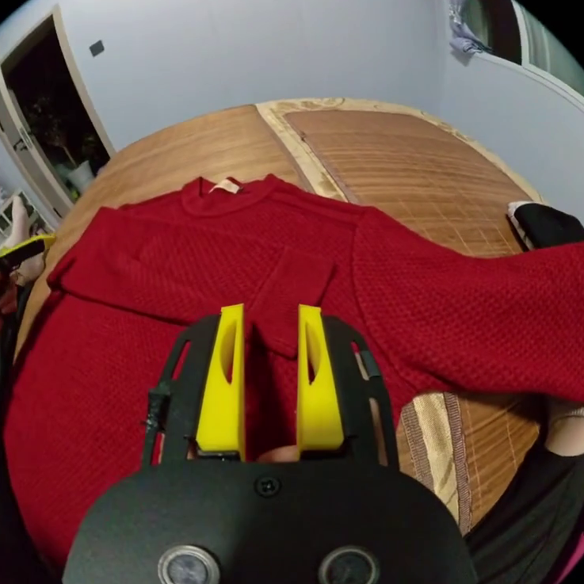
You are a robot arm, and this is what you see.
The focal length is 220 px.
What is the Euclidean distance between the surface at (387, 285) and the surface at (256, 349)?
6.1 inches.

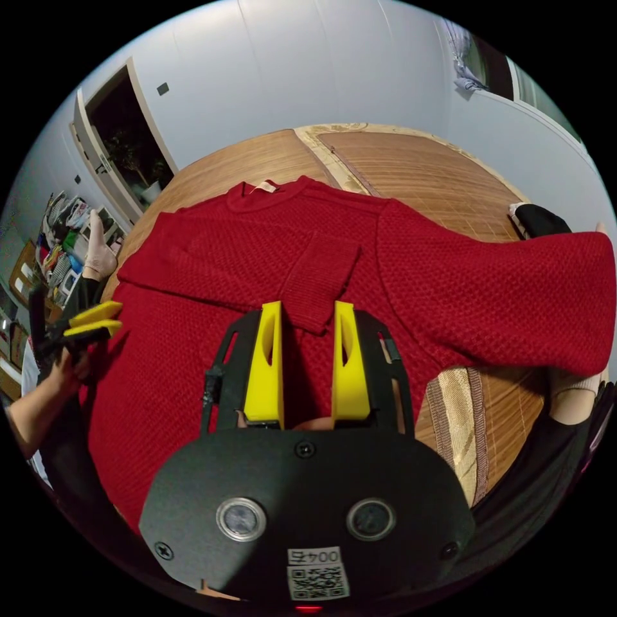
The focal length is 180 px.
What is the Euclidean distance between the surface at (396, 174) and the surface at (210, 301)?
18.6 inches.

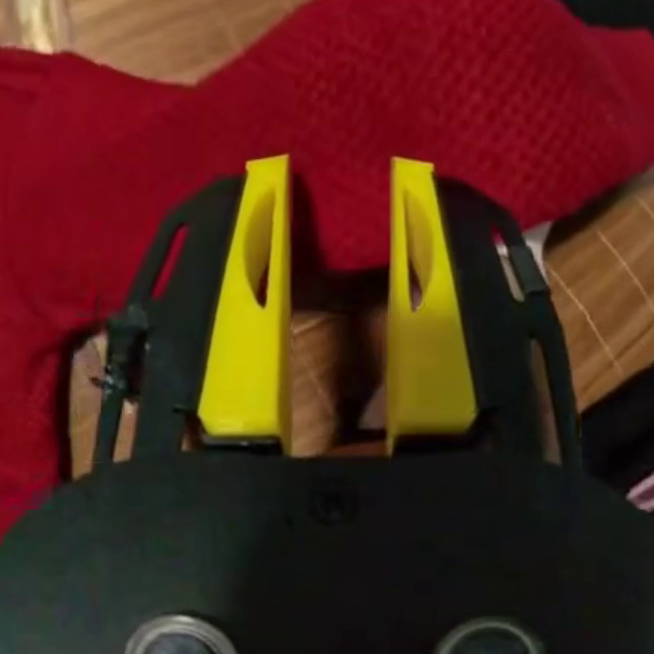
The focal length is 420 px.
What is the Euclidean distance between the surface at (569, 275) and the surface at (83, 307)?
13.3 inches.

